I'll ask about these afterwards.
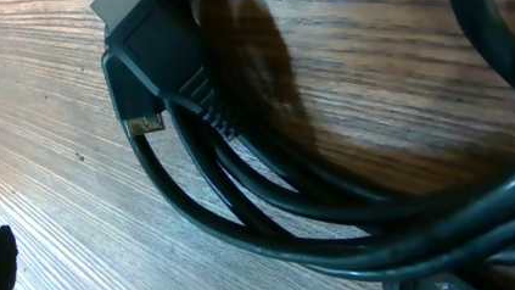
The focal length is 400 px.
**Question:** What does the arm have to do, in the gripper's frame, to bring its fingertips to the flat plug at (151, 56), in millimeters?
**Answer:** The fingertips need to go 14 millimetres left, 41 millimetres up and 26 millimetres forward.

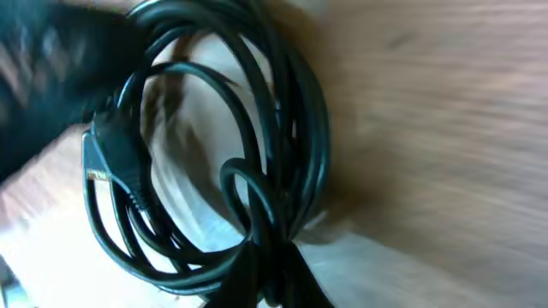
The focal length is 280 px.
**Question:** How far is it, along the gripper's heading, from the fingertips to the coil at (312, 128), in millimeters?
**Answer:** That'd be 14 millimetres.

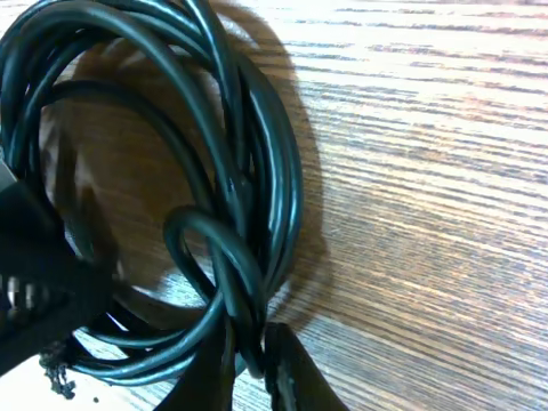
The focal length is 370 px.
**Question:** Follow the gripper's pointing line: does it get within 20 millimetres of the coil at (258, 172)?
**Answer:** No

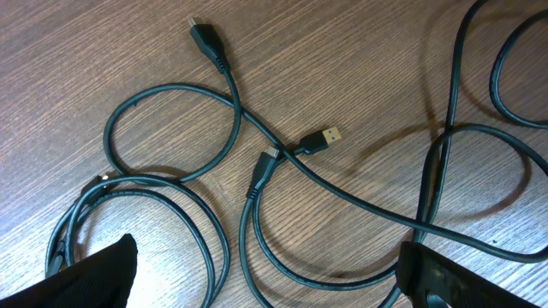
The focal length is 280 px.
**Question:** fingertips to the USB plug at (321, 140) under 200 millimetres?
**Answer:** Yes

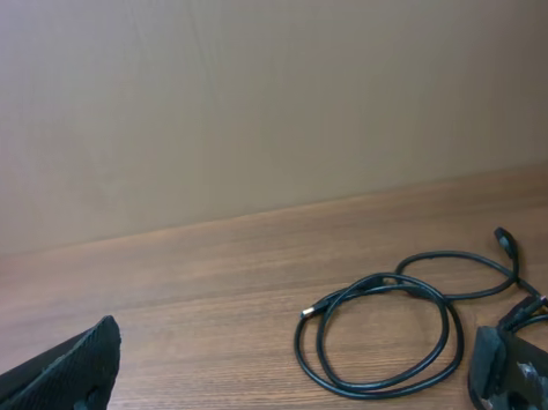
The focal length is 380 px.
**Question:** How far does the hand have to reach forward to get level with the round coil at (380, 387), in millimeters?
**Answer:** 135 millimetres more.

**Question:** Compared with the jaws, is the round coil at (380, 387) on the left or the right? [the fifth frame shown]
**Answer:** Right, as far as I can tell.

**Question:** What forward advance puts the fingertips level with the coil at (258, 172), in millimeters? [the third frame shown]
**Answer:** Roughly 22 millimetres.

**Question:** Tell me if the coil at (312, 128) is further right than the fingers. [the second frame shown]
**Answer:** Yes

